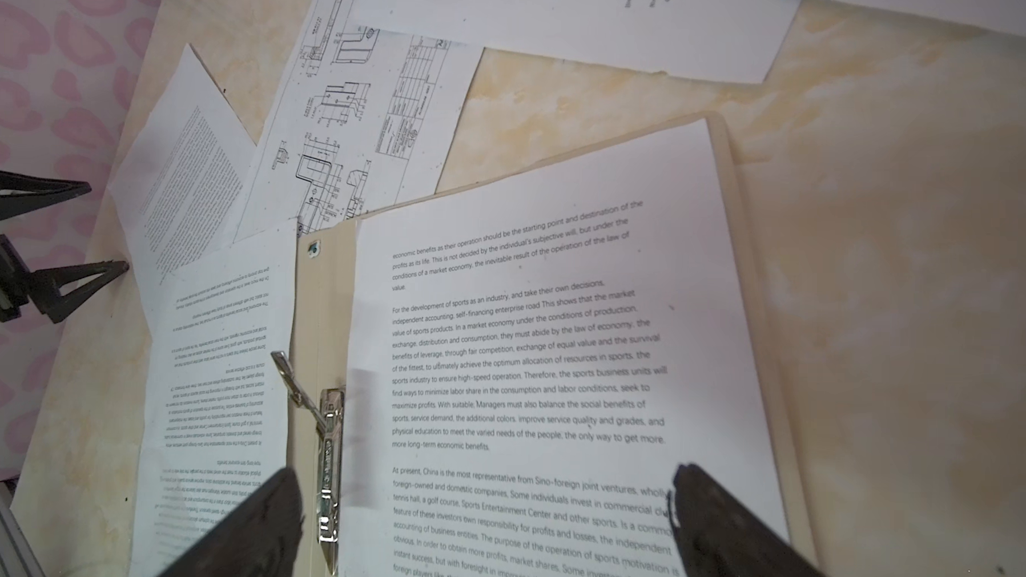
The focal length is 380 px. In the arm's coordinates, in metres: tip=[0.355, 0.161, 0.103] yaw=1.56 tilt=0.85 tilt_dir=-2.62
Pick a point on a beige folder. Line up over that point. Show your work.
Beige folder: at (320, 294)
Spot straight below the gripper: (581, 434)
Gap right in the image ≈ -0.181 m
Gap up in the image ≈ 0.076 m
Image right, in the arm's axes = (cos(yaw), sin(yaw)) = (cos(1.56), sin(1.56)) = (0.011, 1.000)
Image up, in the arm's axes = (-sin(yaw), cos(yaw)) = (-1.000, 0.011)
Move = gap right · image right + gap up · image up = -0.181 · (0.011, 1.000) + 0.076 · (-1.000, 0.011) = (-0.078, -0.180) m
Target = tip + move = (0.355, 0.161) + (-0.078, -0.180) = (0.277, -0.019) m
Length of the move = √((-0.078)² + (-0.180)²) = 0.196 m
Lined up before moving (within 0.02 m)? 0.196 ≥ 0.02, so no
